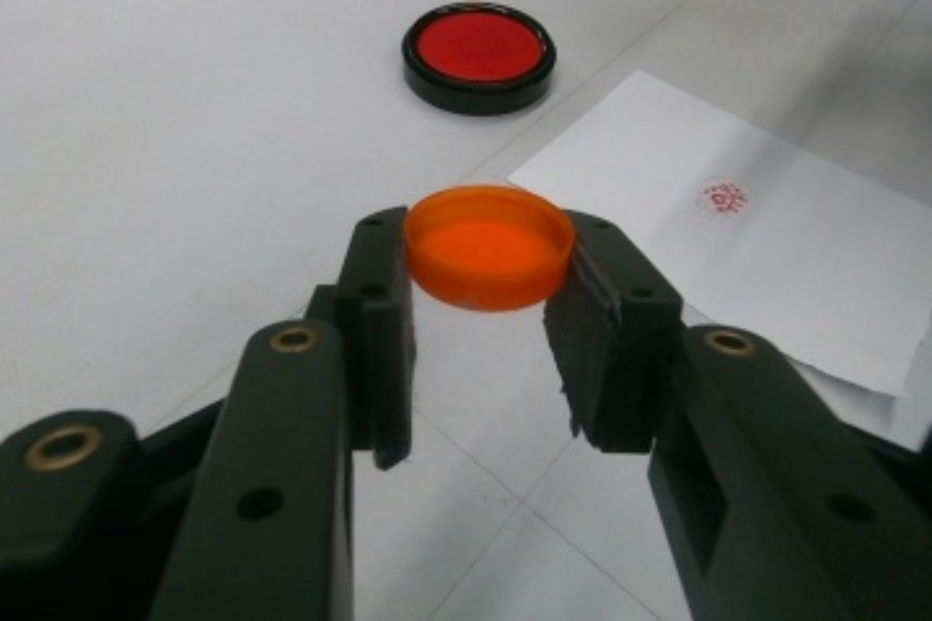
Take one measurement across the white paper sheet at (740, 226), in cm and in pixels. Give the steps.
Physical size: about 14.5 cm
Endpoints: (557, 139), (927, 314)
Apparent size = sqrt((927 - 557)^2 + (314 - 139)^2) = 409 px
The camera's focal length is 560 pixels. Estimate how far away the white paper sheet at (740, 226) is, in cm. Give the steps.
Depth = focal length * physical size / apparent size = 560 * 14.5 / 409 = 19.9 cm
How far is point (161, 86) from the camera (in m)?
0.245
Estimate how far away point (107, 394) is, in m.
0.163
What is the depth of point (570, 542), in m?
0.145
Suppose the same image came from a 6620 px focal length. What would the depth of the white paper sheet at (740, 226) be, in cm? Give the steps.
Depth = focal length * physical size / apparent size = 6620 * 14.5 / 409 = 234.7 cm
